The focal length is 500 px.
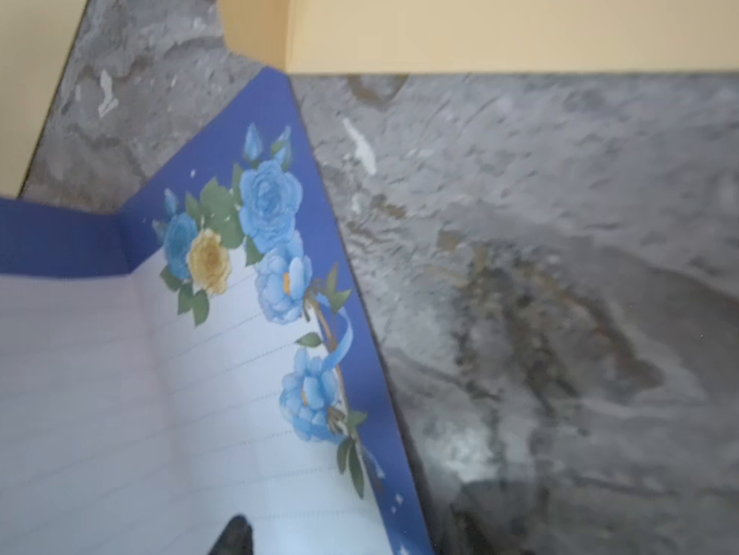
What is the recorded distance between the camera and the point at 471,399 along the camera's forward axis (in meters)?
0.099

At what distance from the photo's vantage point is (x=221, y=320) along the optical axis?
0.140 m

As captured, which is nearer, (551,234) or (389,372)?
(551,234)

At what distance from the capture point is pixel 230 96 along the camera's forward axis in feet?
0.420

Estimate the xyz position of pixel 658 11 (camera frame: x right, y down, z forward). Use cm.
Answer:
(4.3, -3.7, 7.4)

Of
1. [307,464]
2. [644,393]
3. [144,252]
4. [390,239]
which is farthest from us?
[144,252]

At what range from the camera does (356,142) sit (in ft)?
0.353

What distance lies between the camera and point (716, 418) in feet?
0.252

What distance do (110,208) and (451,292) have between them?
12.8 cm

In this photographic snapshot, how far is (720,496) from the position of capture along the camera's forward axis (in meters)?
0.078

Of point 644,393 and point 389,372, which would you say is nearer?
point 644,393

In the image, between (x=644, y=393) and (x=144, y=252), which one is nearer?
(x=644, y=393)

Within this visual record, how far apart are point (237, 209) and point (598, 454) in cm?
9.8

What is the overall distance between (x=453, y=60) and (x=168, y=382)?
12.4cm

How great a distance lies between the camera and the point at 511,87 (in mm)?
88

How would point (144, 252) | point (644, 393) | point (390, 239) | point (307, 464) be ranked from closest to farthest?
point (644, 393), point (390, 239), point (307, 464), point (144, 252)

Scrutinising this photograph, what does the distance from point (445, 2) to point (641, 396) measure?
7.3cm

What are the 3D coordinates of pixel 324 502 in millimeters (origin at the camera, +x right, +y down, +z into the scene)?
(-12, 52, 125)

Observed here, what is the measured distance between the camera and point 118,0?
0.152 metres

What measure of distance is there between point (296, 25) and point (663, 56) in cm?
7.6

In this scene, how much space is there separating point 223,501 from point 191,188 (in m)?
0.086

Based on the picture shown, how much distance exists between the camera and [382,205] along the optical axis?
10.6 centimetres

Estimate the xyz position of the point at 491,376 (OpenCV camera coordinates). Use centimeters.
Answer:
(2.3, 1.7, 9.6)
